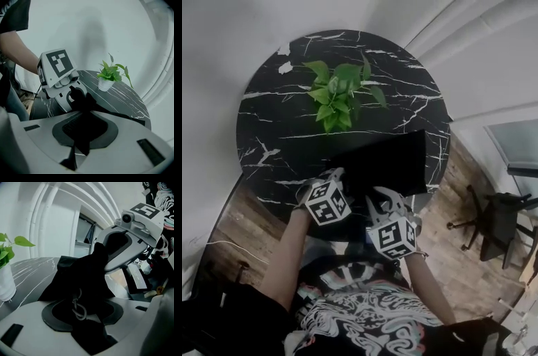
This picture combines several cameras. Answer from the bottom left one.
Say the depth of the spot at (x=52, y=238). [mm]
643 mm, roughly.
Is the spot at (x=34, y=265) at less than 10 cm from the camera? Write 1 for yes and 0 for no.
0
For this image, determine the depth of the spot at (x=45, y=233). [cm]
It's about 46.1 cm away.
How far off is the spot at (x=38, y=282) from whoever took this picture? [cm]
About 14.4 cm from the camera.
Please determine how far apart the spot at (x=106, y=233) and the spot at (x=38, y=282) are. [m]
It comes to 0.266 m.
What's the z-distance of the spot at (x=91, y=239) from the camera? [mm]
About 1724 mm.
